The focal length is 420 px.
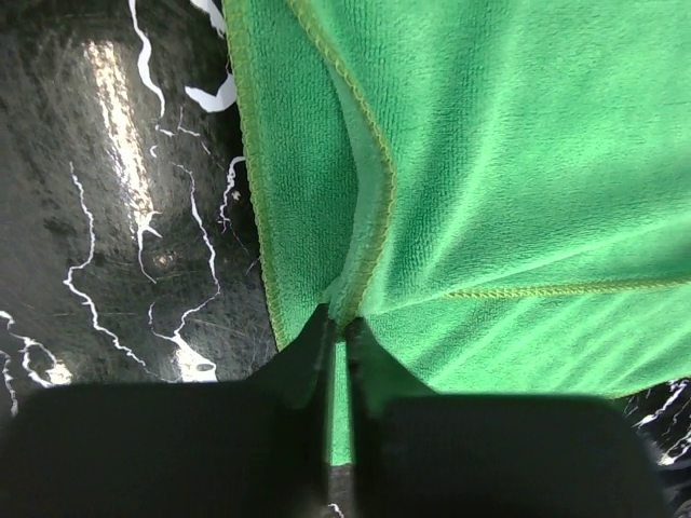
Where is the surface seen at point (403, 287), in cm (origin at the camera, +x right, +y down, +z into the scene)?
(2.1, 0.9, 15.5)

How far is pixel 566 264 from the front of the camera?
7.02 inches

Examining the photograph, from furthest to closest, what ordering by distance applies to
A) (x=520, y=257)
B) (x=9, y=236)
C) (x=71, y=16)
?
1. (x=520, y=257)
2. (x=9, y=236)
3. (x=71, y=16)

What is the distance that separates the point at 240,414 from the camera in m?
0.043

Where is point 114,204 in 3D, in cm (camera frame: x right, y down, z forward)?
(-7.2, -1.8, 12.9)

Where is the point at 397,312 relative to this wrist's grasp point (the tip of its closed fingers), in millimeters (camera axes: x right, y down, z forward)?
(23, 1, 24)

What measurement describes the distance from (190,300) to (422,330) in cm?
9.7

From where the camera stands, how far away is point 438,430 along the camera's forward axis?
0.041 m

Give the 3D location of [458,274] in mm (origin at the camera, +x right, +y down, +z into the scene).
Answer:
(42, 4, 159)

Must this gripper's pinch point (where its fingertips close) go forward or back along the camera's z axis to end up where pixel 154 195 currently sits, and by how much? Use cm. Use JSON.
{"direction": "back", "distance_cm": 1.9}

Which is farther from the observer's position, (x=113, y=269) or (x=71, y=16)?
(x=113, y=269)

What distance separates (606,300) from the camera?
0.204m

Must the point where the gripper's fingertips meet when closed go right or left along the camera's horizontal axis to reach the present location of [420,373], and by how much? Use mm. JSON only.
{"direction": "right", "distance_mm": 17}

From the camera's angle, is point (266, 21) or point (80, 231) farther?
point (80, 231)

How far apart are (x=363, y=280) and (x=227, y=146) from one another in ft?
0.201

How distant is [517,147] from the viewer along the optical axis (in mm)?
143

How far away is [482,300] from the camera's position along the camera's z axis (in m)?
0.182

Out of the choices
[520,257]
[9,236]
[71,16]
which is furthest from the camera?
[520,257]

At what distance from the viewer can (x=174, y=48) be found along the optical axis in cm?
11.1

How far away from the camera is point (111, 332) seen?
153mm

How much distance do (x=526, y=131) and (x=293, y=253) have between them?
0.293 feet

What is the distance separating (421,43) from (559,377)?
0.196 metres

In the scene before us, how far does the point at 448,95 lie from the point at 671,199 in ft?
0.353

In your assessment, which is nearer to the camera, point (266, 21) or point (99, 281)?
point (266, 21)

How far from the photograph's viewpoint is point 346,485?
9.75 inches

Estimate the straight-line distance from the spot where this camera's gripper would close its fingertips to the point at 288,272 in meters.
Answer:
0.025

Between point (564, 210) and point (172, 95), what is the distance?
5.52 inches
